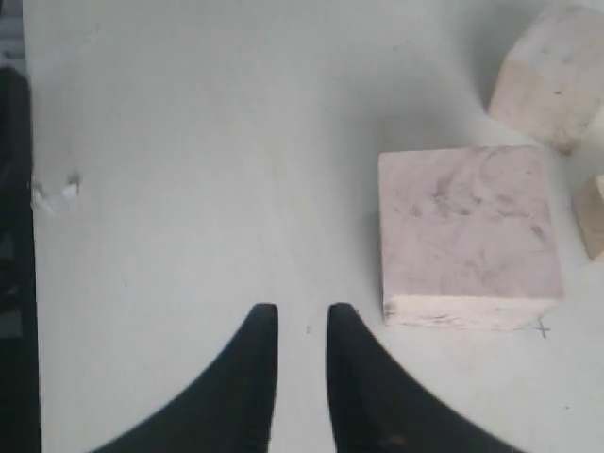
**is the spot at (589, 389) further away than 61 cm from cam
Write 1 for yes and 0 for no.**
0

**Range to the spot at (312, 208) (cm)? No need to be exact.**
~33 cm.

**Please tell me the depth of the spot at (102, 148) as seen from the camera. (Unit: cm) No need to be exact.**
~39 cm.

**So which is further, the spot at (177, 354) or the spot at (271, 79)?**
The spot at (271, 79).

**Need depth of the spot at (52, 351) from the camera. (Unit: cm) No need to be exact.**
~33 cm.

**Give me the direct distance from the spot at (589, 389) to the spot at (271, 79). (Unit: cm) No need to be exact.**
~30 cm.

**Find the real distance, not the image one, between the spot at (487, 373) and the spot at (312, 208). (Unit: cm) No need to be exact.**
~15 cm.

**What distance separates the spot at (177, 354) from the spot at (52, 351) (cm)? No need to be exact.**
~9 cm.

